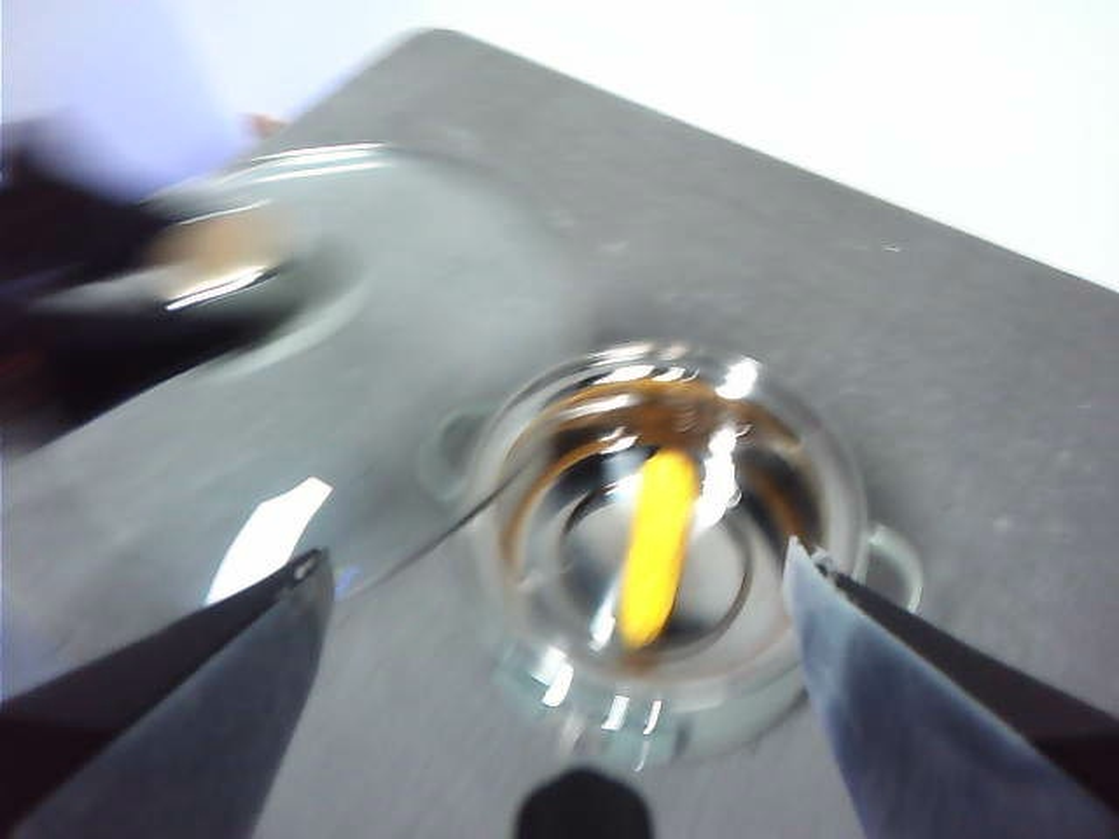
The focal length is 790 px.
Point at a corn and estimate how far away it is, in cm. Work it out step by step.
Pixel: (656, 547)
Opposite edges: (638, 649), (674, 449)
Size in pixels = √((674 − 638)² + (649 − 449)²) = 203 px
Actual size ≈ 13.8 cm
Distance from the camera = focal length × actual size ÷ size in pixels = 790 × 13.8 ÷ 203 = 53.7 cm
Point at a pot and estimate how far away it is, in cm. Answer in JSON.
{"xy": [822, 462], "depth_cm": 47.1}
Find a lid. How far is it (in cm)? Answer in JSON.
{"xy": [404, 263], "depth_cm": 76.9}
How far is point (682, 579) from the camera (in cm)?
53.2
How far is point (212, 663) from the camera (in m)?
0.09
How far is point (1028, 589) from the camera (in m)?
0.56
